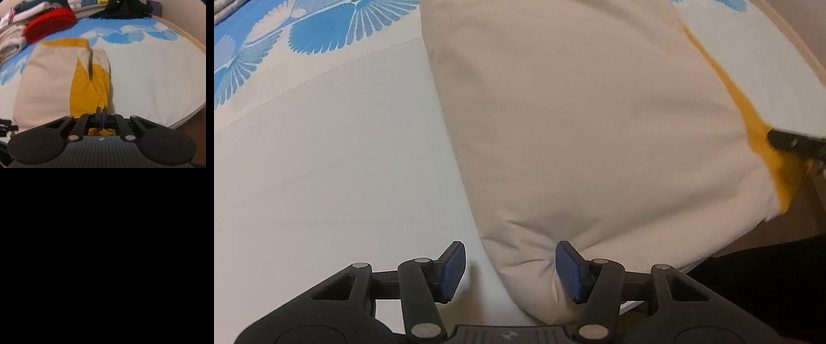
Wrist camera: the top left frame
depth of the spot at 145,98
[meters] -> About 0.239m.
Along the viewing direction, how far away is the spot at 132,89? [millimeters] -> About 265mm.
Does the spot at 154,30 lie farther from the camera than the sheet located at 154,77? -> Yes.
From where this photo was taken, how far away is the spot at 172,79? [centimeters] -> About 26.0cm.
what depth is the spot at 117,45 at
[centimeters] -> About 42.8cm.
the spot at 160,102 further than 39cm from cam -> No.
